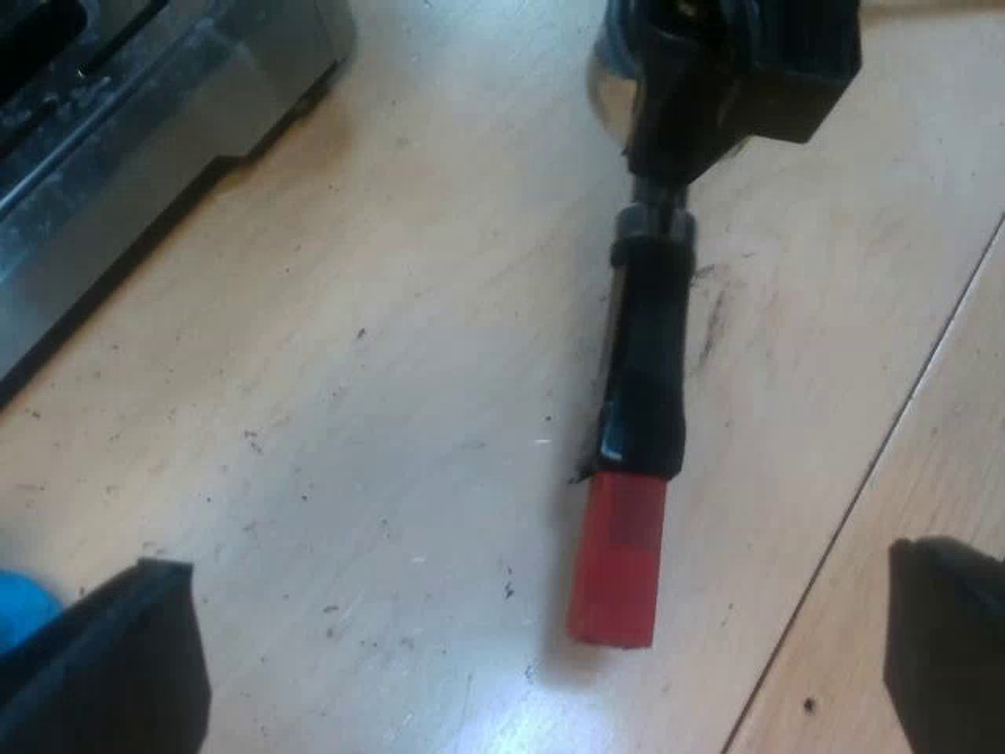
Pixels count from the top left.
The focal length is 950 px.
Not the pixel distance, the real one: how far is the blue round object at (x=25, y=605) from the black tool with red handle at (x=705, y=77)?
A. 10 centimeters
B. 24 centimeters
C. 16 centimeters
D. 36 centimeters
B
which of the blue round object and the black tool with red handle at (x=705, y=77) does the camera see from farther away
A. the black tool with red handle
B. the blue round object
B
